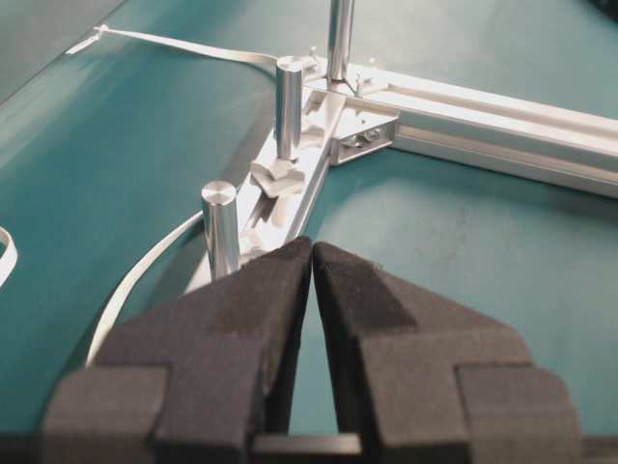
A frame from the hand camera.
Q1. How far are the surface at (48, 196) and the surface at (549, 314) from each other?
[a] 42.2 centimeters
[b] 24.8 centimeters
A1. [b]

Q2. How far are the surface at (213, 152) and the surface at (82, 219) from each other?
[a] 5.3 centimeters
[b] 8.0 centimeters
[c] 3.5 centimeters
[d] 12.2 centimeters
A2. [b]

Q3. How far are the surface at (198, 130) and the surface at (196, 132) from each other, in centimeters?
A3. 0.2 centimeters.

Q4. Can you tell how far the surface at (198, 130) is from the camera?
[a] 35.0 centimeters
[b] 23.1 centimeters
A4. [a]

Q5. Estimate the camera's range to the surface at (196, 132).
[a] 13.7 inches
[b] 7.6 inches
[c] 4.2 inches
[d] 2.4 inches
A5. [a]

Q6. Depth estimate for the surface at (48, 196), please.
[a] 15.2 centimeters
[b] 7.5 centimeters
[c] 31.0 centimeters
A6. [c]

